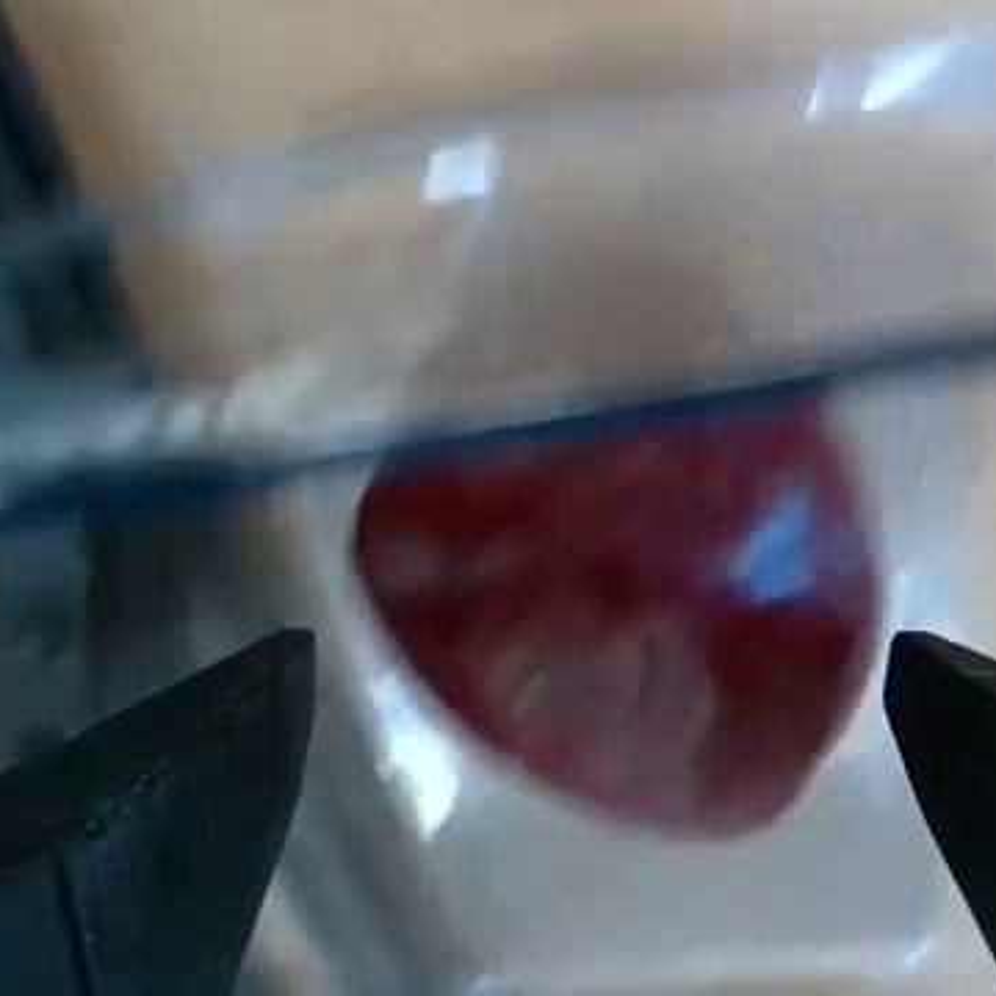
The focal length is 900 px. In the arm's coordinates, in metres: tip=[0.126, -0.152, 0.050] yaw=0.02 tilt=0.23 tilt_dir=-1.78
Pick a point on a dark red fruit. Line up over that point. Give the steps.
Dark red fruit: at (676, 535)
Spot straight below the gripper: (593, 520)
Error right in the image ≈ 0.013 m
Error up in the image ≈ -0.002 m
Image right, in the arm's axes = (cos(yaw), sin(yaw)) = (cos(0.02), sin(0.02)) = (1.000, 0.020)
Image up, in the arm's axes = (-sin(yaw), cos(yaw)) = (-0.020, 1.000)
Move = error right × image right + error up × image up = 0.013 × (1.000, 0.020) + (-0.002) × (-0.020, 1.000) = (0.013, -0.002) m
Goal = tip + move = (0.126, -0.152) + (0.013, -0.002) = (0.139, -0.154) m
Distance to move = √(0.013² + (-0.002)²) = 0.013 m
Lined up to begin with (within 0.02 m)? 0.013 < 0.02, so yes
